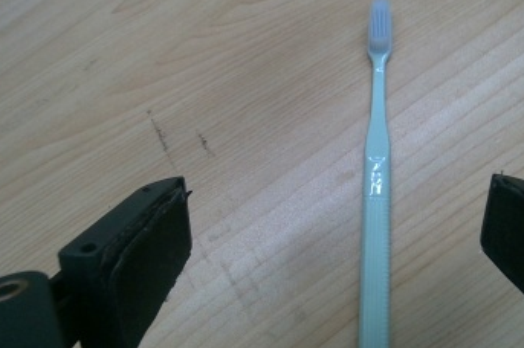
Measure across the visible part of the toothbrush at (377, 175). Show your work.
Physical size ≈ 1.2 cm
Opposite edges: (364, 175), (390, 175)
Size in pixels = 390 - 364 = 26 px
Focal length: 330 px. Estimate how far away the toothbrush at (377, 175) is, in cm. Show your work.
Distance from the camera = focal length × physical size / size in pixels = 330 × 1.2 / 26 = 15.2 cm
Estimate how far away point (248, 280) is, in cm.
16.0
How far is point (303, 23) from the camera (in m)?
0.19
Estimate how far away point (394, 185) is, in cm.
15.9
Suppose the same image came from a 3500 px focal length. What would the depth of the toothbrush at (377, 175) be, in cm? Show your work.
Distance from the camera = focal length × physical size / size in pixels = 3500 × 1.2 / 26 = 161.5 cm
